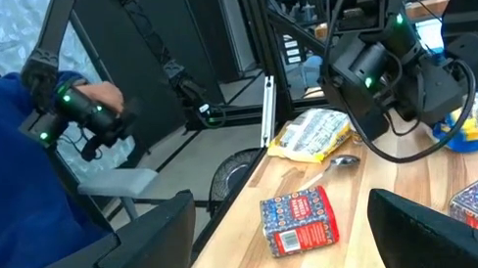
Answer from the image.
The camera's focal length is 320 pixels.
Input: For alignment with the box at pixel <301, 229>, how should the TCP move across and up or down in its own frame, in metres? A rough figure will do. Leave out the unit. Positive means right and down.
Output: [0.04, 0.15]
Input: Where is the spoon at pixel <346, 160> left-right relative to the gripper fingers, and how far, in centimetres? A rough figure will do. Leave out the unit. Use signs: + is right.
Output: 13
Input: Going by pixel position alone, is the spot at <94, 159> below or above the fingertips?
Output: above
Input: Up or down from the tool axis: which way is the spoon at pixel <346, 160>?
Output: down
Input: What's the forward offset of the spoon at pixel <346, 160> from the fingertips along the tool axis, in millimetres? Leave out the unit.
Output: 362
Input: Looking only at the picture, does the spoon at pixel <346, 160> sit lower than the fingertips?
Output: no
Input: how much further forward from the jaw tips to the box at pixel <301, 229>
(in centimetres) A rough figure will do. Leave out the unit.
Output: 21
